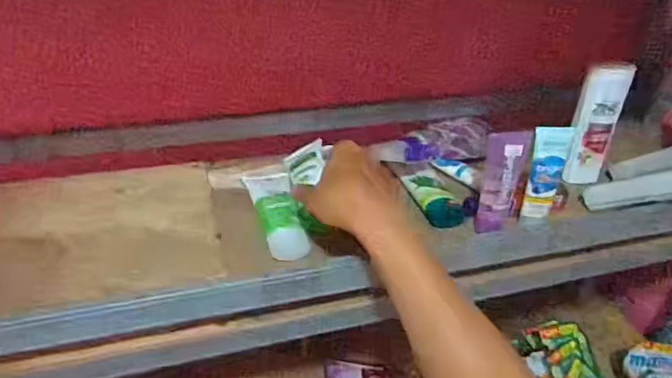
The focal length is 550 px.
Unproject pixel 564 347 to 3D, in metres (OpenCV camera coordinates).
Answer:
(0.389, 0.269, 0.942)

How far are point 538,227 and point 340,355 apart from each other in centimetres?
45.4

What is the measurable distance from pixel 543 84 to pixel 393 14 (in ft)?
0.811

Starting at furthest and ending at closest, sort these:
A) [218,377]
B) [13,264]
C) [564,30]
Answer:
[218,377], [564,30], [13,264]

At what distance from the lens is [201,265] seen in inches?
23.89

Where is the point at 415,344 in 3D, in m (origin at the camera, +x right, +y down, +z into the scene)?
(0.062, 0.121, 0.431)

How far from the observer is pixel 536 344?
3.307 feet

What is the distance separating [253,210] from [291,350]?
422mm

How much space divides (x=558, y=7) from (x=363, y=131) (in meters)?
0.331

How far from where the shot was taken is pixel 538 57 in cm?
81.3

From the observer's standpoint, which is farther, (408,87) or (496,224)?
(408,87)

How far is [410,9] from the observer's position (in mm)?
826

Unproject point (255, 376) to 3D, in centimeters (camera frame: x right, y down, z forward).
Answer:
(-14.2, 33.2, 97.9)

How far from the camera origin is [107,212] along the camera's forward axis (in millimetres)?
670

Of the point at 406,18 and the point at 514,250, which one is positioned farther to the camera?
the point at 406,18

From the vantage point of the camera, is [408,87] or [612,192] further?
[408,87]

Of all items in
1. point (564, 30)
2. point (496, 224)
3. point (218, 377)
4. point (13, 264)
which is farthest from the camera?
point (218, 377)

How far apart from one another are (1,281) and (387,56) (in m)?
0.593

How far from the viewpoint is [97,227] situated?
65.0 cm

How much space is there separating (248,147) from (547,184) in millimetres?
452

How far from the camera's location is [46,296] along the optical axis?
1.848ft

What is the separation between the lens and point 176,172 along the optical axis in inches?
29.03

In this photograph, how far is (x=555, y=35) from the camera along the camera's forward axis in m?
0.802
